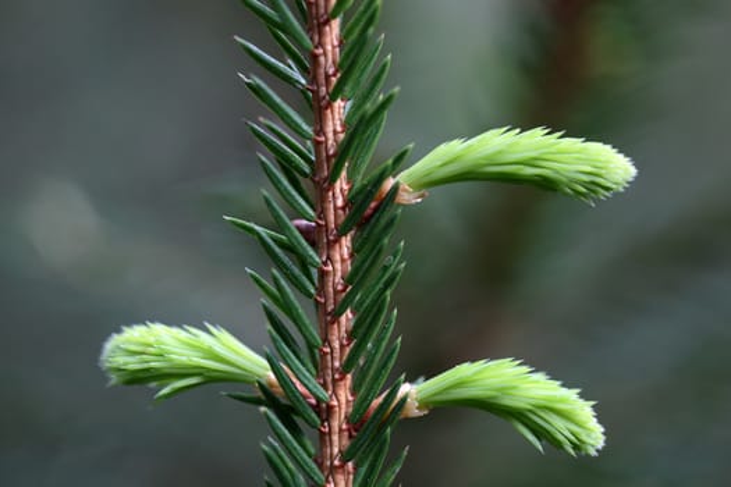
Q1. Looking at the picture, what's the actual width of the light green needle cluster located at (525, 164) (m)? Digits only.
A1. 0.007

Q2. Longest side of the dark green mature needle located at (295, 312) — how long (m)? Digits only.
A2. 0.011

Q3. Length of the light green needle cluster located at (525, 164) (longest side) (m)? Digits only.
A3. 0.030

